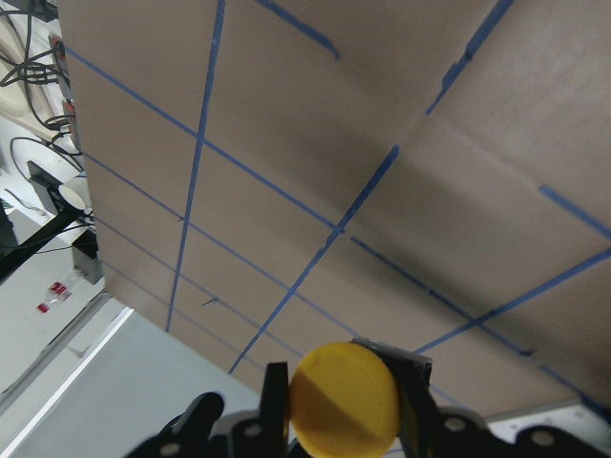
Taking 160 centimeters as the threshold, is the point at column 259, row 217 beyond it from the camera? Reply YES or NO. NO
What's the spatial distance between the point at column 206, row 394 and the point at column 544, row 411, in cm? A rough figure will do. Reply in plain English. The vector from the point at column 206, row 394 to the point at column 544, row 411 has a length of 62 centimeters.
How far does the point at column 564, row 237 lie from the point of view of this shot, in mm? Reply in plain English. The estimated depth of the point at column 564, row 237 from the camera is 471 millimeters.
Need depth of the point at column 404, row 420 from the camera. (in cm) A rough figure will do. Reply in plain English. From the viewpoint of this photo, the point at column 404, row 420 is 14 centimeters away.
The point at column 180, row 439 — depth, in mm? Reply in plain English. The distance from the camera to the point at column 180, row 439 is 106 millimeters.
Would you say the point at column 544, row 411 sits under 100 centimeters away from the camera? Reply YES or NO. YES
